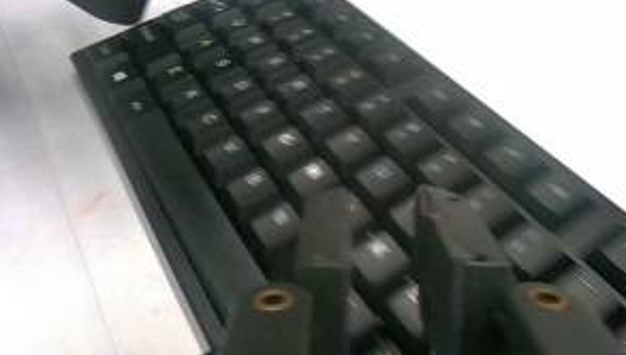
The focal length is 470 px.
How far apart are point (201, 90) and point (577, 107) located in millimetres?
160

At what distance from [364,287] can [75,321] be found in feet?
0.321

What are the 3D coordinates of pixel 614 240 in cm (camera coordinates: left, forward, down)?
(-8.9, 13.0, 1.8)

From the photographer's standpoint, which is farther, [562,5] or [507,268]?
[562,5]

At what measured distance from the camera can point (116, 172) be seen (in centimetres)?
19.8

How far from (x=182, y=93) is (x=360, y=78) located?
73mm

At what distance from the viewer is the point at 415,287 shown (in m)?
0.129

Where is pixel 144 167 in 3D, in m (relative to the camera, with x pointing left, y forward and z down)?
(0.062, 0.176, -0.003)

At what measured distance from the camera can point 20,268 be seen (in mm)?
172

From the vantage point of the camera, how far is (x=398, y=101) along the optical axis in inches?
7.11

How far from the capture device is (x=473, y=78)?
0.213 metres

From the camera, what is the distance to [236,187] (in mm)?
161

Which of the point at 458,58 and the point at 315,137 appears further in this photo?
the point at 458,58

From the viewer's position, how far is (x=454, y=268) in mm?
73

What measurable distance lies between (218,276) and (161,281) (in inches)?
1.28

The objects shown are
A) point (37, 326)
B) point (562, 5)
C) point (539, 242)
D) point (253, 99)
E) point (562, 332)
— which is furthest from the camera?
point (562, 5)

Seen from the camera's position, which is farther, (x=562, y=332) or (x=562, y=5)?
(x=562, y=5)

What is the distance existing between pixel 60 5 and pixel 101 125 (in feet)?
0.383

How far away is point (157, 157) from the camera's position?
177mm

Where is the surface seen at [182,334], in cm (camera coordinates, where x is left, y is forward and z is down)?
(4.2, 15.0, 5.1)

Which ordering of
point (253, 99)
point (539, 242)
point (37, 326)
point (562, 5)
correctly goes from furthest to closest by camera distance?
point (562, 5) → point (253, 99) → point (37, 326) → point (539, 242)

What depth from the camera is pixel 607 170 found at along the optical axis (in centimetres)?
17.3

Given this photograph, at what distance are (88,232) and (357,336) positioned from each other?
115 mm
